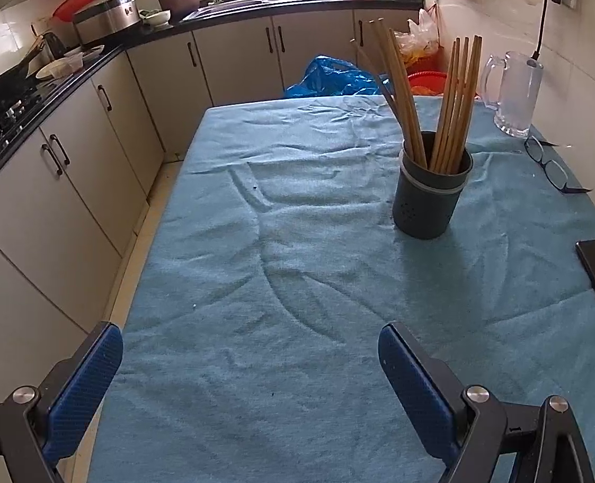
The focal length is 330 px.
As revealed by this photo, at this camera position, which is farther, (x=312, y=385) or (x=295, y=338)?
(x=295, y=338)

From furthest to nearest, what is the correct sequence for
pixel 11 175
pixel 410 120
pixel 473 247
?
pixel 11 175 > pixel 473 247 > pixel 410 120

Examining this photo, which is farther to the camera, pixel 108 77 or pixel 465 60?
pixel 108 77

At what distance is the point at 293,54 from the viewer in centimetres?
133.2

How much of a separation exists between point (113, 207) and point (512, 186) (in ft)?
4.423

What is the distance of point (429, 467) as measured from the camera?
211 mm

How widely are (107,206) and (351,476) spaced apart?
4.233 feet

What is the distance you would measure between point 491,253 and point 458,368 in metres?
0.157

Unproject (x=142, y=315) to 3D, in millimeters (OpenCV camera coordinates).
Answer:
(-168, 83, 322)

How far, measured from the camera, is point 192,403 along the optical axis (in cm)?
26.0

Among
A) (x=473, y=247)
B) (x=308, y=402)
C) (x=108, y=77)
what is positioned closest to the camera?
(x=308, y=402)

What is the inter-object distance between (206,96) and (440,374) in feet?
5.465

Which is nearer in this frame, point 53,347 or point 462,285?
point 462,285

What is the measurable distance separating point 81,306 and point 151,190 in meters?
0.859

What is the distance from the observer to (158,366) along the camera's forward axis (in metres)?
0.283

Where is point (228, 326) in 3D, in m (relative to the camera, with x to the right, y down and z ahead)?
(-0.068, 0.086, 0.315)

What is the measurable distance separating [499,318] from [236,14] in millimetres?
1466

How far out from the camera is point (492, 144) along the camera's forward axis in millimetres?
489

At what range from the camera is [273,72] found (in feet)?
4.588

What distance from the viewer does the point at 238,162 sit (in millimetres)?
494

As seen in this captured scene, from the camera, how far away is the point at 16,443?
4.1 centimetres

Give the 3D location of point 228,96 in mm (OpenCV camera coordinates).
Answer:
(-328, -727, 1486)

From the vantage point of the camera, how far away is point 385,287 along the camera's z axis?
13.14 inches
